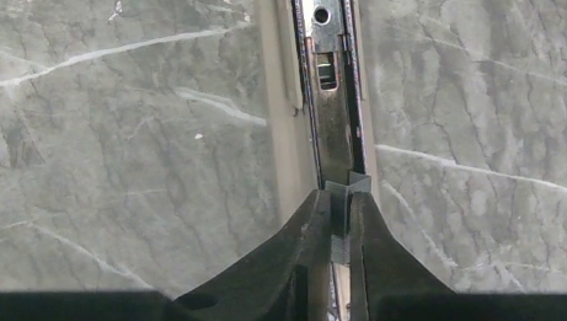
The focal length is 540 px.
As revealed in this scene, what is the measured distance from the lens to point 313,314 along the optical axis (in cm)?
9.3

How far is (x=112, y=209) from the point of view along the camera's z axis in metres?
0.18

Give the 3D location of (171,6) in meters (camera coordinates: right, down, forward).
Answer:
(-0.034, -0.048, 0.170)

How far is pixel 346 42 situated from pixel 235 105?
4.7 centimetres

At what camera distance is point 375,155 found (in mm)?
188

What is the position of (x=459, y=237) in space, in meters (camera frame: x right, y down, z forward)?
(0.068, 0.030, 0.199)

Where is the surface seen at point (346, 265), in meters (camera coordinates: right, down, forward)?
(0.018, 0.029, 0.148)

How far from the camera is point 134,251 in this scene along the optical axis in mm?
187

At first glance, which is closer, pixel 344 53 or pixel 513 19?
pixel 344 53

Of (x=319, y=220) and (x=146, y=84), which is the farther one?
(x=146, y=84)

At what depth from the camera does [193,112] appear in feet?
0.58

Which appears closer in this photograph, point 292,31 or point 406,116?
point 292,31

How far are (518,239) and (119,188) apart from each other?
0.15 m

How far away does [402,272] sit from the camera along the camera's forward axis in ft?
0.28

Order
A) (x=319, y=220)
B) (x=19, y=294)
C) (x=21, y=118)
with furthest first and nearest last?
(x=21, y=118) → (x=319, y=220) → (x=19, y=294)

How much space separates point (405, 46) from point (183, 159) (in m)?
0.08

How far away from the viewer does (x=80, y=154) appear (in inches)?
7.01

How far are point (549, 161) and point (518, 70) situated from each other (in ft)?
0.13

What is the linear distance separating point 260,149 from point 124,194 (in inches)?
1.80

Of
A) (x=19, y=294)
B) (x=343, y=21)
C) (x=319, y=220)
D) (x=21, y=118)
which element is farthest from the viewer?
(x=21, y=118)

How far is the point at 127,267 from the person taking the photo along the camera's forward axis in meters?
0.19

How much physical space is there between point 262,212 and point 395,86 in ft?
0.21

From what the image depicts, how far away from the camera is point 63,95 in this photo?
0.17m
